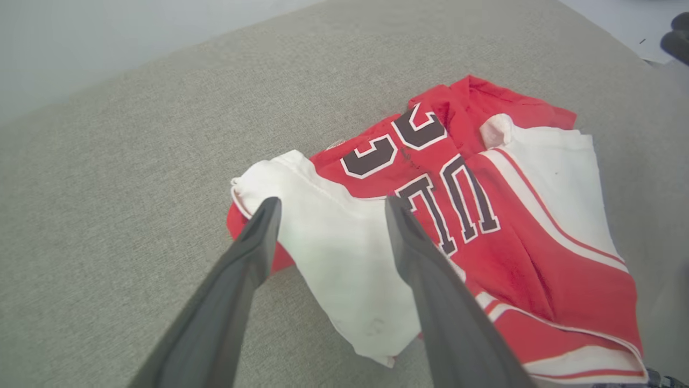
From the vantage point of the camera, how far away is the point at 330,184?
6.45 inches

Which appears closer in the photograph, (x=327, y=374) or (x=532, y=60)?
(x=327, y=374)

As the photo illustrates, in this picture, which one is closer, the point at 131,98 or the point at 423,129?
the point at 423,129

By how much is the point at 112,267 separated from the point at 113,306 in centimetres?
2.9

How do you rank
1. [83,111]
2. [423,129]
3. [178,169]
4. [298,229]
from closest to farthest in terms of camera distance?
[298,229]
[423,129]
[178,169]
[83,111]

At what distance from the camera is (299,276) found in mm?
191

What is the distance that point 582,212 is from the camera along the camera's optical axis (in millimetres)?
220

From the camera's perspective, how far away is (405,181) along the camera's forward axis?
19.5 centimetres

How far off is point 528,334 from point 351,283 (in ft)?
0.379

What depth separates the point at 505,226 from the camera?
0.189 m

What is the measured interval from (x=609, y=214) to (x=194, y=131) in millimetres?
394

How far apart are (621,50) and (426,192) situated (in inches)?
16.92

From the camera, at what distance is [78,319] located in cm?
17.1

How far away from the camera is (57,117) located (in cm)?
26.3

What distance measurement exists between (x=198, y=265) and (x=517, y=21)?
481mm

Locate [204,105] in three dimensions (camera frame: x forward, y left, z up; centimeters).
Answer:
(26.0, 13.8, 7.8)

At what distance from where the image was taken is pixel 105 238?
0.196 metres

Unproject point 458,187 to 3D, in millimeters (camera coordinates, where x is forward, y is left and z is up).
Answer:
(188, -82, -2)

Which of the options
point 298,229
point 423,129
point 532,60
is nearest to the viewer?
point 298,229

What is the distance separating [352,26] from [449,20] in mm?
131

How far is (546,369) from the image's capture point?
0.481 ft

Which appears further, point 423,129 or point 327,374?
point 423,129

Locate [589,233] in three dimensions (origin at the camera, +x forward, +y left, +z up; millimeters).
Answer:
(213, -207, -42)
